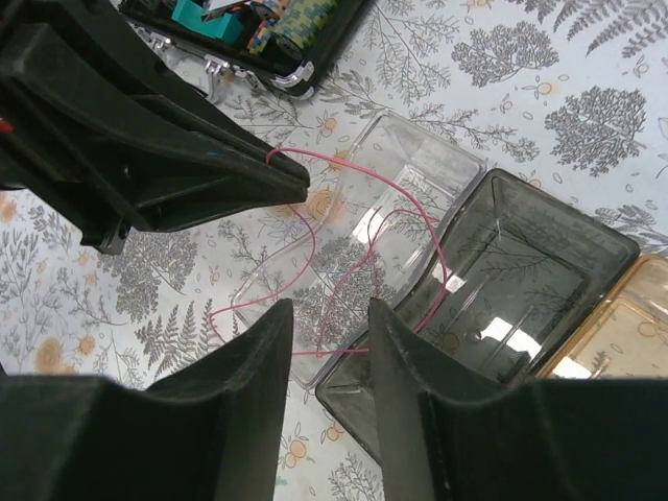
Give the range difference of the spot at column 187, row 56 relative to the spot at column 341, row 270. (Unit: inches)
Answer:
5.3 in
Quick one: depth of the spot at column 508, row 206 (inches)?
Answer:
9.5 in
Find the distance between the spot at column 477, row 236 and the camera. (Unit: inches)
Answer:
10.9 in
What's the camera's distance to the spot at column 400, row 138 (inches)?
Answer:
12.6 in
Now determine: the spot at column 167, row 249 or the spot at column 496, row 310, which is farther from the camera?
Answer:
The spot at column 167, row 249
